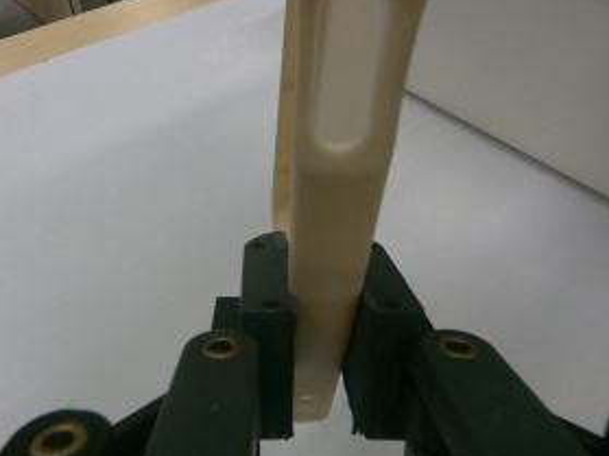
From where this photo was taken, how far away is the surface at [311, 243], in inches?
3.0

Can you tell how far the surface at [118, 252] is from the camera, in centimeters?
22.4

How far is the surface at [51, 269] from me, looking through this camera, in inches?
8.4

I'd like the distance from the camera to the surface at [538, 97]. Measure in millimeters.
261

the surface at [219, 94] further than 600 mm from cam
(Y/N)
N.

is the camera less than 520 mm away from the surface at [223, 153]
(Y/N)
Y.

